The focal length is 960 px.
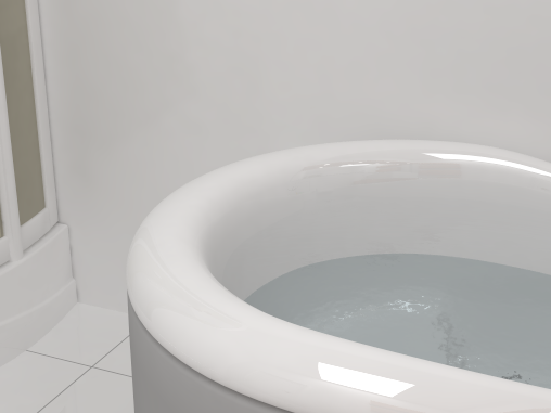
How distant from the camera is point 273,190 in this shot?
1.86 metres

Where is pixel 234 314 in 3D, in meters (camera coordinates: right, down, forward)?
(-0.05, 0.15, 1.31)

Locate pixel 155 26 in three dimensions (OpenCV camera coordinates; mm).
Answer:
(-286, -431, 2316)

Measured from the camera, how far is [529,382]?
1.54m

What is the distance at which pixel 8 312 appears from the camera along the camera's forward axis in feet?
7.93

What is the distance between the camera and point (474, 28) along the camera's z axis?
6.55 feet

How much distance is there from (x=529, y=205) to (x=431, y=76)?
366 millimetres

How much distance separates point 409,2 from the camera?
203 centimetres

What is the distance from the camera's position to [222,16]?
2.23 meters

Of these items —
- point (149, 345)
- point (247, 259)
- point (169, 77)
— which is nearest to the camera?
point (149, 345)

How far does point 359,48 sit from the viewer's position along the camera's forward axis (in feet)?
6.95

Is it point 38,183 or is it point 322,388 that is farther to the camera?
point 38,183

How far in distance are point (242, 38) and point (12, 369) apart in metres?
0.99

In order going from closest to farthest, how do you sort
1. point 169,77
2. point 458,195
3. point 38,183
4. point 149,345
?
point 149,345, point 458,195, point 169,77, point 38,183

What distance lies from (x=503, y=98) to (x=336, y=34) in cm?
39

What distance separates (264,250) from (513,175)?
526mm

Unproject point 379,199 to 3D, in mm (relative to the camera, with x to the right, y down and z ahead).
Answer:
(214, -13, 1975)

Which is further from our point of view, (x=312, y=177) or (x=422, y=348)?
(x=312, y=177)

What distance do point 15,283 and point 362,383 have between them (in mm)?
1450

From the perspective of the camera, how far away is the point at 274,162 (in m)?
1.89

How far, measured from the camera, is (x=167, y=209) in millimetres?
1657

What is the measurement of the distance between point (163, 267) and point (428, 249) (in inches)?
29.2
